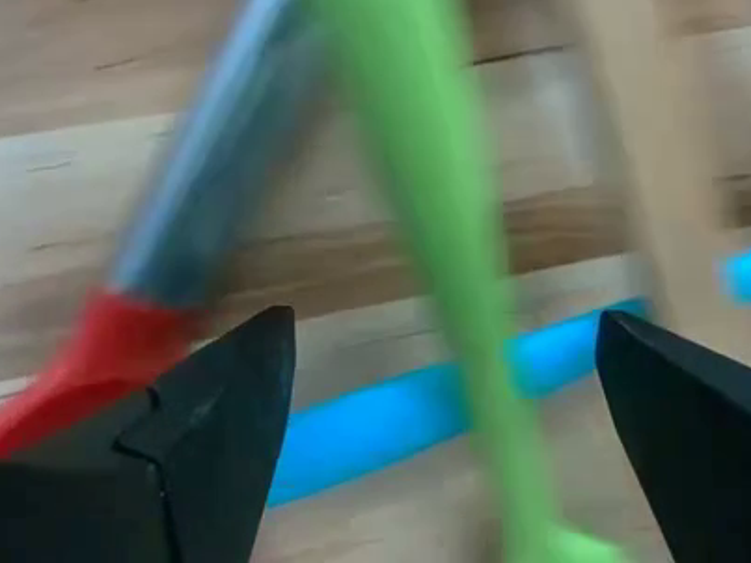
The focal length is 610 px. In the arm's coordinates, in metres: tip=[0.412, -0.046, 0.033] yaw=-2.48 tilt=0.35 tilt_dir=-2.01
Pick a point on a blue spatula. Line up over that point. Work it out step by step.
Blue spatula: at (405, 414)
Going straight down, the gripper lands at: (443, 338)
Error right in the image ≈ -0.005 m
Error up in the image ≈ -0.016 m
Image right, in the arm's axes = (cos(yaw), sin(yaw)) = (cos(-2.48), sin(-2.48)) = (-0.789, -0.614)
Image up, in the arm's axes = (-sin(yaw), cos(yaw)) = (0.614, -0.789)
Move = error right × image right + error up × image up = -0.005 × (-0.789, -0.614) + (-0.016) × (0.614, -0.789) = (-0.006, 0.016) m
Goal = tip + move = (0.412, -0.046) + (-0.006, 0.016) = (0.406, -0.030) m
Distance to move = √((-0.006)² + 0.016²) = 0.017 m
Lined up before the move (within 0.02 m)? 0.017 < 0.02, so yes
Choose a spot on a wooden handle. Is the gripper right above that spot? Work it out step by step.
Wooden handle: at (627, 135)
Going straight down, the gripper lands at: (443, 338)
Error right in the image ≈ 0.046 m
Error up in the image ≈ 0.035 m
Image right, in the arm's axes = (cos(yaw), sin(yaw)) = (cos(-2.48), sin(-2.48)) = (-0.789, -0.614)
Image up, in the arm's axes = (-sin(yaw), cos(yaw)) = (0.614, -0.789)
Move = error right × image right + error up × image up = 0.046 × (-0.789, -0.614) + 0.035 × (0.614, -0.789) = (-0.015, -0.056) m
Goal = tip + move = (0.412, -0.046) + (-0.015, -0.056) = (0.397, -0.102) m
Distance to move = √((-0.015)² + (-0.056)²) = 0.058 m
Lined up (within 0.02 m)? 0.058 ≥ 0.02, so no
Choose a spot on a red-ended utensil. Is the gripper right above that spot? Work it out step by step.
Red-ended utensil: at (86, 366)
Going straight down, the gripper lands at: (443, 338)
Error right in the image ≈ -0.060 m
Error up in the image ≈ -0.001 m
Image right, in the arm's axes = (cos(yaw), sin(yaw)) = (cos(-2.48), sin(-2.48)) = (-0.789, -0.614)
Image up, in the arm's axes = (-sin(yaw), cos(yaw)) = (0.614, -0.789)
Move = error right × image right + error up × image up = -0.060 × (-0.789, -0.614) + (-0.001) × (0.614, -0.789) = (0.047, 0.038) m
Goal = tip + move = (0.412, -0.046) + (0.047, 0.038) = (0.459, -0.008) m
Distance to move = √(0.047² + 0.038²) = 0.060 m
Lined up (within 0.02 m)? 0.060 ≥ 0.02, so no
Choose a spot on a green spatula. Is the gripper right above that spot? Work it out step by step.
Green spatula: at (414, 172)
Going straight down, the gripper lands at: (443, 338)
Error right in the image ≈ -0.012 m
Error up in the image ≈ 0.031 m
Image right, in the arm's axes = (cos(yaw), sin(yaw)) = (cos(-2.48), sin(-2.48)) = (-0.789, -0.614)
Image up, in the arm's axes = (-sin(yaw), cos(yaw)) = (0.614, -0.789)
Move = error right × image right + error up × image up = -0.012 × (-0.789, -0.614) + 0.031 × (0.614, -0.789) = (0.029, -0.017) m
Goal = tip + move = (0.412, -0.046) + (0.029, -0.017) = (0.441, -0.063) m
Distance to move = √(0.029² + (-0.017)²) = 0.034 m
Lined up (within 0.02 m)? 0.034 ≥ 0.02, so no
